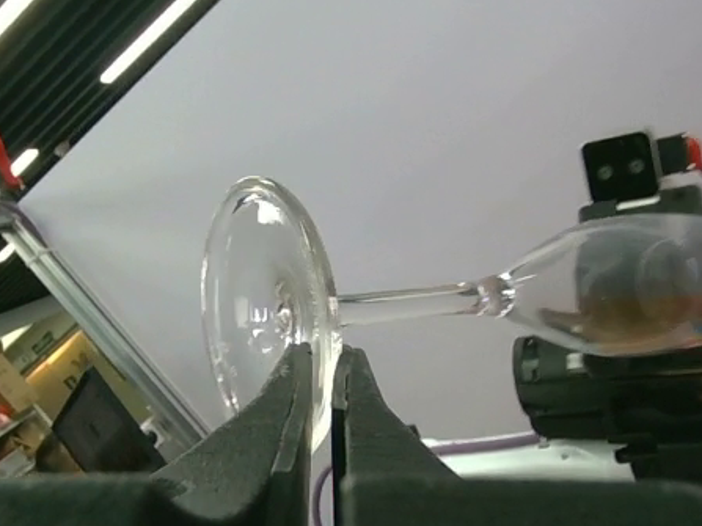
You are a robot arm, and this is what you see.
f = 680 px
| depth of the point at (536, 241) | 32.0 in. |
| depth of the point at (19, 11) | 97.8 in. |
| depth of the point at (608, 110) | 30.6 in. |
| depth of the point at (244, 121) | 32.9 in. |
